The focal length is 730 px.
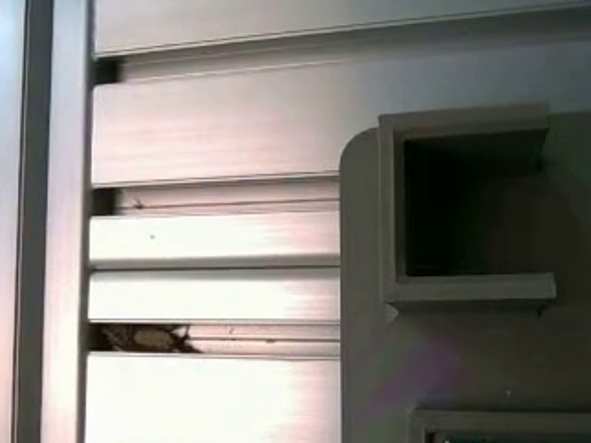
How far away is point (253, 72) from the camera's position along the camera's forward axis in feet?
0.722

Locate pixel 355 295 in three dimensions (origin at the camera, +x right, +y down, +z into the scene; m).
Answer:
(0.016, 0.020, 0.195)

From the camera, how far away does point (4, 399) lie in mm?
234

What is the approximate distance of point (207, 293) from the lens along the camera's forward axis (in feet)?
0.719

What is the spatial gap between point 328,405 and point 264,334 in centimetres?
3.0

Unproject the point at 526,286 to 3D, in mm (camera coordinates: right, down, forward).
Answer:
(48, 14, 154)

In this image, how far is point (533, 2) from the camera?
0.200 metres

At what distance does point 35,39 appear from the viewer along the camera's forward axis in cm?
24.6

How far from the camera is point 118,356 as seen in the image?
0.731 feet

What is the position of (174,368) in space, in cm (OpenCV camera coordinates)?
(-3.7, 4.5, 21.7)

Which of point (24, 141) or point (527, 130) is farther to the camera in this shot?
point (24, 141)

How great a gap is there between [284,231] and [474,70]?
68 millimetres

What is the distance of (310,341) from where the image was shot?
0.213 meters

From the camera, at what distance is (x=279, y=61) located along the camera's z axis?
21.9 centimetres

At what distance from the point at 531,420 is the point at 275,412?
0.234 feet

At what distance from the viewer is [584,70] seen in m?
0.197

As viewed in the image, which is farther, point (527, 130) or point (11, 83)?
point (11, 83)

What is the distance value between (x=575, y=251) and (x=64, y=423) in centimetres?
16.0

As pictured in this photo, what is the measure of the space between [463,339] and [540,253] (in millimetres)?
29
